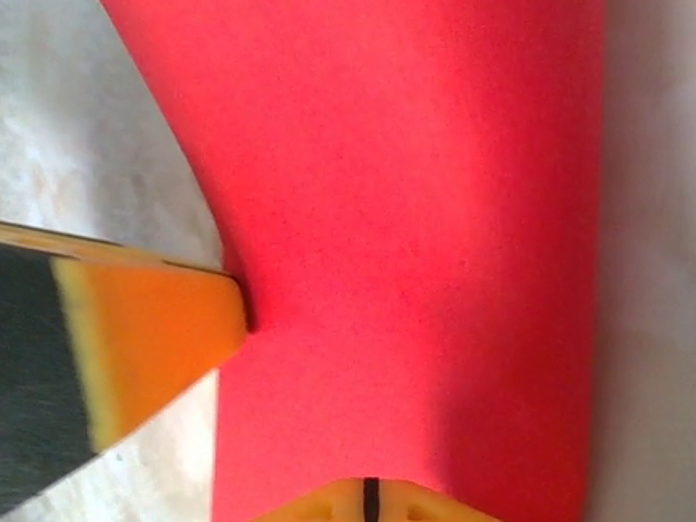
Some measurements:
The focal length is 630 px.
Of the point at 55,236 and the point at 317,57, the lower depth value goes to the point at 317,57.
Measured from the camera, the point at 320,423 is 12.3 cm away.
The distance between the lens and the point at 180,370 is 12.3 cm.
The camera is separated from the point at 150,90 by 16.2 cm.
Between the point at 58,249 and the point at 595,34, the more distant from the lens is the point at 58,249.
